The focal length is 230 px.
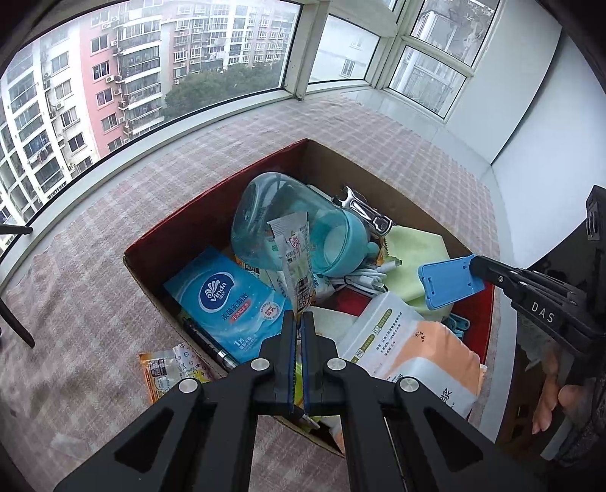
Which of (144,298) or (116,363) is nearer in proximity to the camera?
(116,363)

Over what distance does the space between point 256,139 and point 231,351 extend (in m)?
0.39

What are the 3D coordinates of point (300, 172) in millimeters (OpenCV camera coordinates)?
(2, -115, 303)

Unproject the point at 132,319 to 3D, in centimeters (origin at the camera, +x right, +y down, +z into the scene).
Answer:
(-17.7, 6.7, 19.4)

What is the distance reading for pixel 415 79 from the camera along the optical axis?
2.785 feet

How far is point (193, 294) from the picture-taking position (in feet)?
0.64

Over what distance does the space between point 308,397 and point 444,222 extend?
44.9 centimetres

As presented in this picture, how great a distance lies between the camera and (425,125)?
0.78 metres

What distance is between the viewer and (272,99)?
51.6 centimetres

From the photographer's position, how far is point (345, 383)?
2.71 inches

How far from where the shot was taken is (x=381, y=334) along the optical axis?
0.559ft

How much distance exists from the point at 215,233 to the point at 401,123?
0.78 metres

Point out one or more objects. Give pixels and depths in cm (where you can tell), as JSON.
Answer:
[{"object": "sachet", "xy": [293, 262]}, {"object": "cardboard box", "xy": [227, 189], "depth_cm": 20.4}]

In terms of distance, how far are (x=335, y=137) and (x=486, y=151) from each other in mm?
997

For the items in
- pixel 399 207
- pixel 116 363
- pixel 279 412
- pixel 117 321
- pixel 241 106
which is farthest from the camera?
pixel 241 106

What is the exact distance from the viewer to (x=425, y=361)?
0.12 m

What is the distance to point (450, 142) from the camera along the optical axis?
765 mm

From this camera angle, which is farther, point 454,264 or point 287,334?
point 454,264
